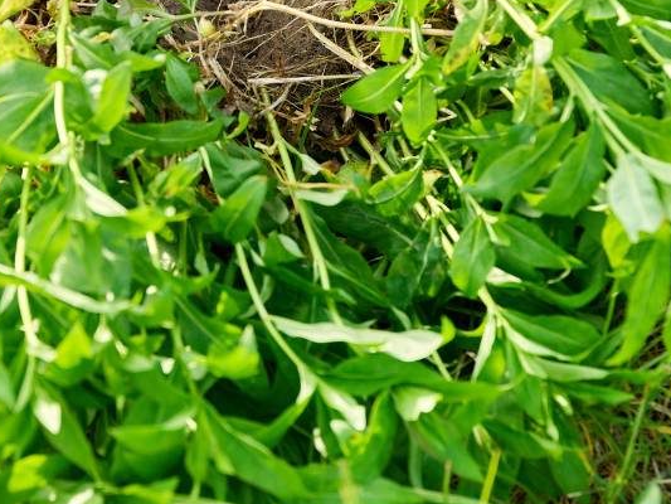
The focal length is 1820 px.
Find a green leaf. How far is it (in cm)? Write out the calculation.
Pixel: (364, 338)
Opposite edges: (272, 323), (438, 347)
Size in pixels = √((438 − 272)² + (347 − 323)²) = 168 px
Actual size ≈ 9.5 cm
Depth = focal length × actual size / size in pixels = 1820 × 9.5 / 168 = 102.9 cm
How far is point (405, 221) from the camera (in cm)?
113.4
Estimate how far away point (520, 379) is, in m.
1.022
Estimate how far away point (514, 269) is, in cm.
107.7
